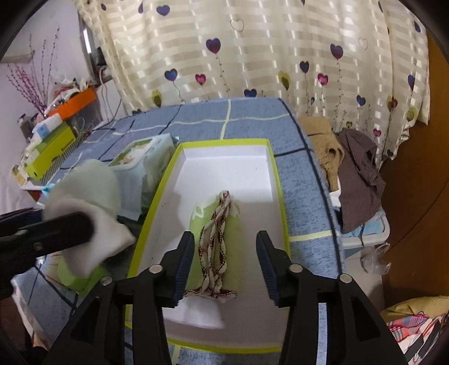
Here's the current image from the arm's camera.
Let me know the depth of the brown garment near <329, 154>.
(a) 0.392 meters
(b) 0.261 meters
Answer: (a)
